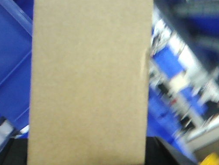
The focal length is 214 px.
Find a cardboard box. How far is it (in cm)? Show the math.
Pixel: (88, 95)
Endpoints: (30, 97), (147, 102)
Size in the image = sqrt((147 - 30)^2 + (102 - 97)^2) = 117 px
Physical size ≈ 5.0 cm
Distance from the camera = focal length * physical size / size in the image = 214 * 5.0 / 117 = 9.1 cm
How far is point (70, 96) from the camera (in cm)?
8.9
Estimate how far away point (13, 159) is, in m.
0.09
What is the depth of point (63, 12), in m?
0.09
